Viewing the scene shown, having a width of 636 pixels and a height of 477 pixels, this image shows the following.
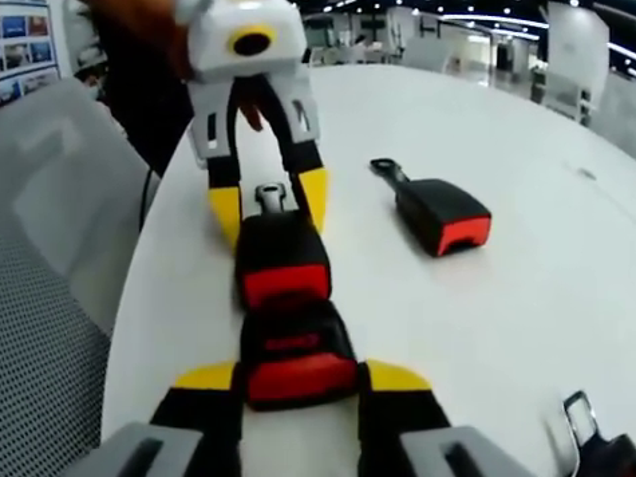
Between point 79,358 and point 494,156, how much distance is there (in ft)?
1.611

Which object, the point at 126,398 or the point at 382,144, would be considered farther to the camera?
the point at 382,144

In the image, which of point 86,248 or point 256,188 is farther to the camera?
point 256,188

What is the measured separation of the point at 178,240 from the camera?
8.50 inches

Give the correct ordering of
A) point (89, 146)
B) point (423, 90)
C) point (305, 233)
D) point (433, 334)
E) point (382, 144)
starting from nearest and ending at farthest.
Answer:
point (433, 334), point (305, 233), point (89, 146), point (382, 144), point (423, 90)

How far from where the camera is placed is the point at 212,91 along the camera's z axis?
16.9cm

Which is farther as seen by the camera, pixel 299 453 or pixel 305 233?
pixel 305 233

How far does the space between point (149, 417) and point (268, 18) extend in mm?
218

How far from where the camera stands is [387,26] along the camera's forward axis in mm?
4462

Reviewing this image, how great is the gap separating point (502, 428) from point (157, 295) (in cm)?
21.9

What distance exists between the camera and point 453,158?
313 mm

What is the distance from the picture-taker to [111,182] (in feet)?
0.805

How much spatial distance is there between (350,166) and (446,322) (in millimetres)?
202

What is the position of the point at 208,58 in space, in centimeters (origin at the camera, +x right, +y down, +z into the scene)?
(-5.9, -10.3, 12.9)

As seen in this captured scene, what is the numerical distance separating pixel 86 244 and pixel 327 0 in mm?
6521

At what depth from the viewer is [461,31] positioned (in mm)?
4038

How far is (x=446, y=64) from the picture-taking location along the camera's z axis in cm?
118.5

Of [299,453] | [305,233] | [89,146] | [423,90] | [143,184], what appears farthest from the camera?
[423,90]

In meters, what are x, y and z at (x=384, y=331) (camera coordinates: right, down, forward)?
(0.036, 0.049, 0.143)

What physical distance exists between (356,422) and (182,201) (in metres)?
0.256

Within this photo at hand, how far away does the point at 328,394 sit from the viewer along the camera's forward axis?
10.4 centimetres

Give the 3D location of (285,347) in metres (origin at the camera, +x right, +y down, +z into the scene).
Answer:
(-0.013, 0.045, 0.110)

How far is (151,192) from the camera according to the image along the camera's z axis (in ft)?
1.004
